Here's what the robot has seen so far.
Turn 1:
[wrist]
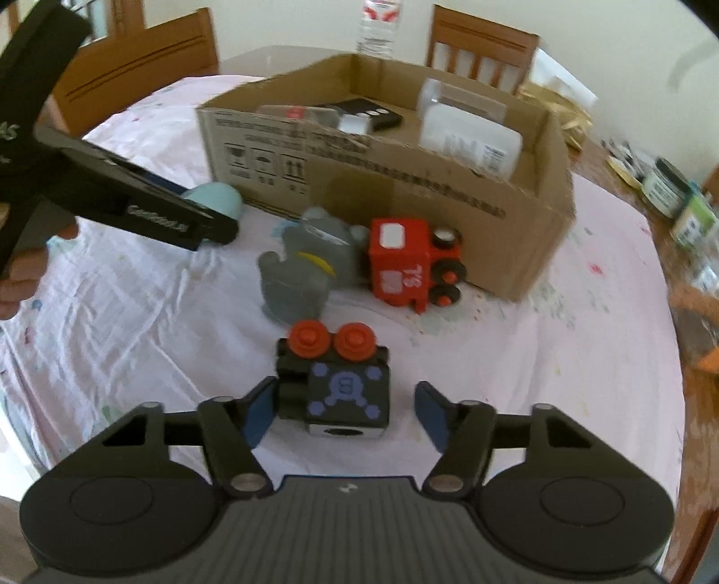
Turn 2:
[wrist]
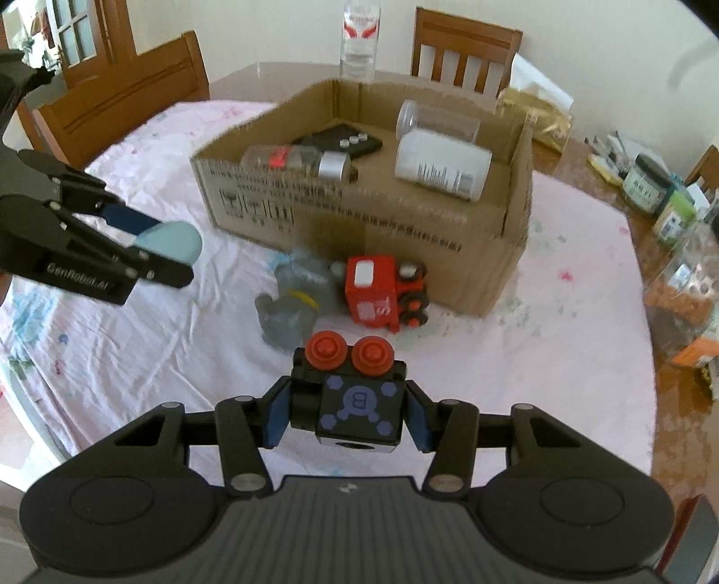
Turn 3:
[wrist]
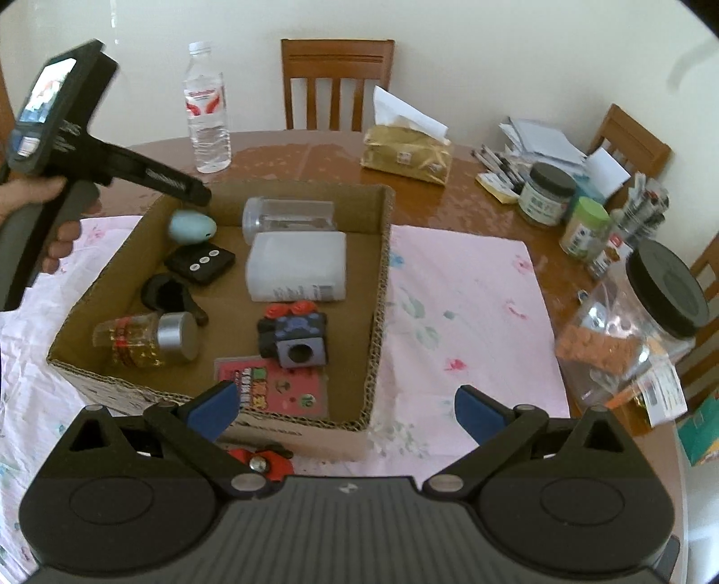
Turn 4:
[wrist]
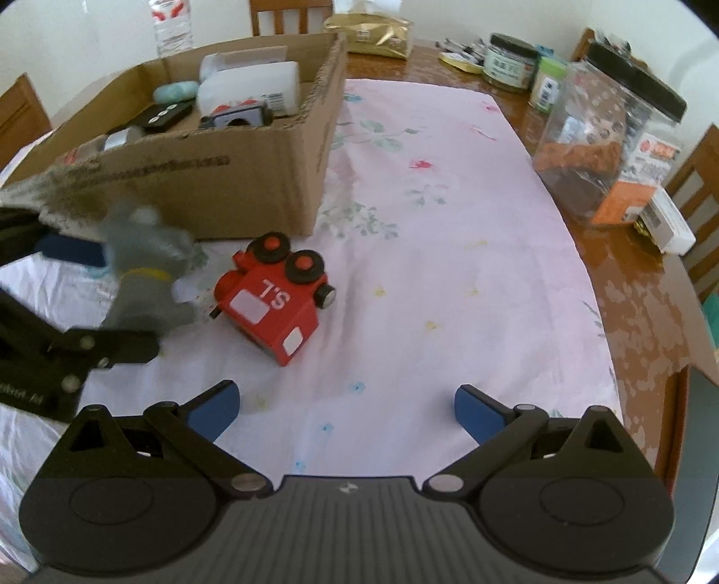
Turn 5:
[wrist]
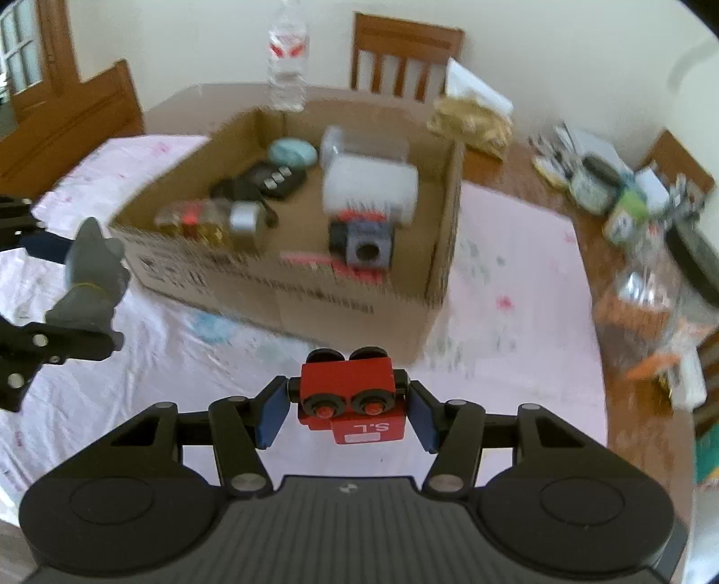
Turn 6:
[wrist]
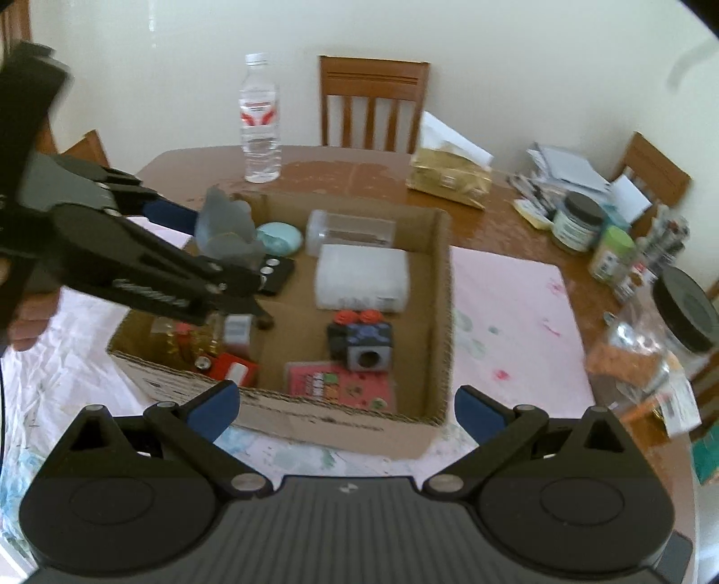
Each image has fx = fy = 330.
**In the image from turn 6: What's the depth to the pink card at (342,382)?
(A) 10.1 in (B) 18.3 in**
A

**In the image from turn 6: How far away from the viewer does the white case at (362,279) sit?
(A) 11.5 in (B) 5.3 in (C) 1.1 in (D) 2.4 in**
A

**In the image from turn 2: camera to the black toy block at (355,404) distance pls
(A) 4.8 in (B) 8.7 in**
A

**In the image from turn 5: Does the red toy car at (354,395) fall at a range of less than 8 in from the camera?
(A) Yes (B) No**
A

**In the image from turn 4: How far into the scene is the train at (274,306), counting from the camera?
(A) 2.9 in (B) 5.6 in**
B

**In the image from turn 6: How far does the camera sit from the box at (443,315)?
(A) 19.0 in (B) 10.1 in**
B

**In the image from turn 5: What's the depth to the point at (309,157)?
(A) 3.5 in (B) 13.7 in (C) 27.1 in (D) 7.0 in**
B

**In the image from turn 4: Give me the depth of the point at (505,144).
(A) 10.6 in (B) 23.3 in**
A

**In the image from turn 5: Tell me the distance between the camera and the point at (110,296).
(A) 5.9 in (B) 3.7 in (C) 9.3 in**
A

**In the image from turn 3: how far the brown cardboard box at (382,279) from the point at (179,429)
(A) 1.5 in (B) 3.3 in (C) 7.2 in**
C

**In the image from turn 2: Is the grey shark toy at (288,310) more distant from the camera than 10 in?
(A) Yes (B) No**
B

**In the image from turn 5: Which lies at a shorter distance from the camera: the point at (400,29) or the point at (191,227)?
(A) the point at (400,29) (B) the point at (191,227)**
B

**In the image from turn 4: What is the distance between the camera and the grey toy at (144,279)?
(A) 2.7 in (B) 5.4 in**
B

